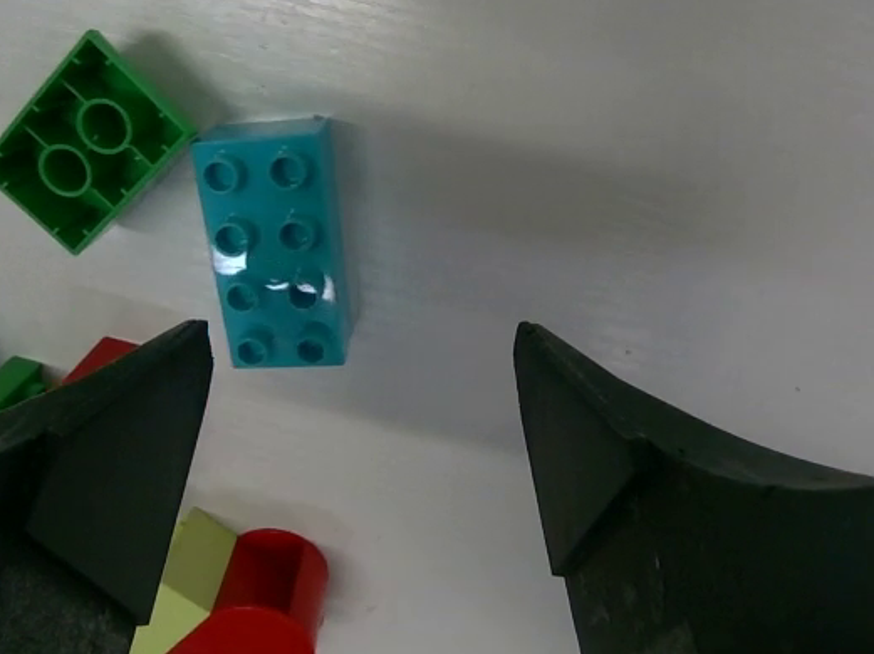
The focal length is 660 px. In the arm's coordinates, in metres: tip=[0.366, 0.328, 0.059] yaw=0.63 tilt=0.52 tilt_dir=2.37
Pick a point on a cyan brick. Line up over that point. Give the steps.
Cyan brick: at (279, 267)
Where the gripper would land: (379, 272)
Error right in the picture ~ -0.024 m
Error up in the picture ~ 0.008 m
Picture right, in the arm's axes = (cos(yaw), sin(yaw)) = (cos(0.63), sin(0.63)) = (0.808, 0.589)
Picture up, in the arm's axes = (-sin(yaw), cos(yaw)) = (-0.589, 0.808)
Move = error right * picture right + error up * picture up = -0.024 * (0.808, 0.589) + 0.008 * (-0.589, 0.808) = (-0.024, -0.008) m
Target = tip + move = (0.366, 0.328) + (-0.024, -0.008) = (0.342, 0.320) m
Length of the move = sqrt((-0.024)**2 + (-0.008)**2) = 0.025 m
Lined up before moving (within 0.02 m)? 0.025 >= 0.02, so no
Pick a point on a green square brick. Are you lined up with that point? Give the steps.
Green square brick: at (86, 141)
Where the gripper would land: (379, 272)
Error right in the picture ~ -0.067 m
Error up in the picture ~ 0.040 m
Picture right, in the arm's axes = (cos(yaw), sin(yaw)) = (cos(0.63), sin(0.63)) = (0.808, 0.589)
Picture up, in the arm's axes = (-sin(yaw), cos(yaw)) = (-0.589, 0.808)
Move = error right * picture right + error up * picture up = -0.067 * (0.808, 0.589) + 0.040 * (-0.589, 0.808) = (-0.078, -0.007) m
Target = tip + move = (0.366, 0.328) + (-0.078, -0.007) = (0.288, 0.321) m
Length of the move = sqrt((-0.078)**2 + (-0.007)**2) = 0.078 m
Lined up (within 0.02 m)? 0.078 >= 0.02, so no
